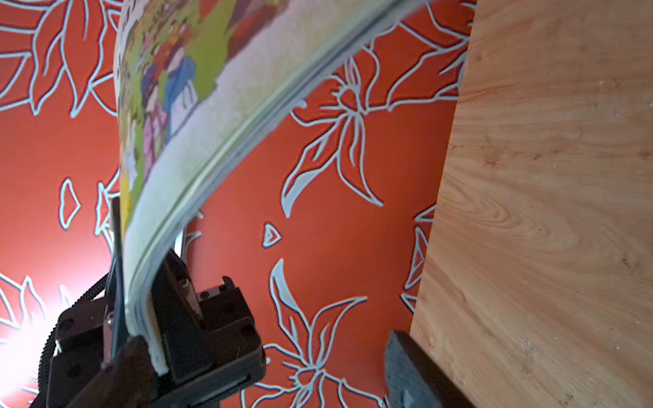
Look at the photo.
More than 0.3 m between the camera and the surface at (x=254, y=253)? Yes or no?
Yes

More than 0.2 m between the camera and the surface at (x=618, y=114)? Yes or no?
Yes

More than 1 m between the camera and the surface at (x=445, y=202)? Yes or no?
No

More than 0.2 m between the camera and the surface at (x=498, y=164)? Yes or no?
Yes

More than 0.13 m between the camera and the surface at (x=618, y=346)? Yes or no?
Yes

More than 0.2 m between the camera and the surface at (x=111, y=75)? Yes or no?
Yes

